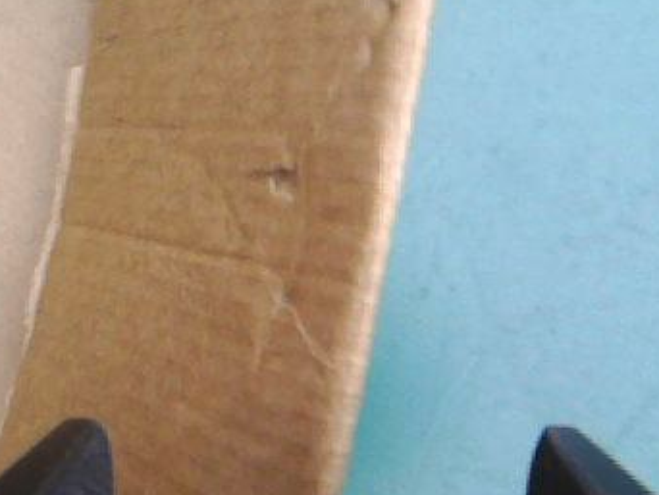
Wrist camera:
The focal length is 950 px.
How far from the camera would you say the point at (652,26) is in cm?
23.5 centimetres

Can you tell if the point at (567,151) is closer to the camera than the point at (51,457)?
no

For this image, determine the depth of the point at (112,20). Give it in cm.
20.6 centimetres

Let me know the depth of the point at (592,128). Give it in cm.
23.4 centimetres

How far is the point at (27,10) from where the picture was taken in cm?
22.5 centimetres

Depth to the point at (513,66), please. Give it in cm.
23.2 centimetres

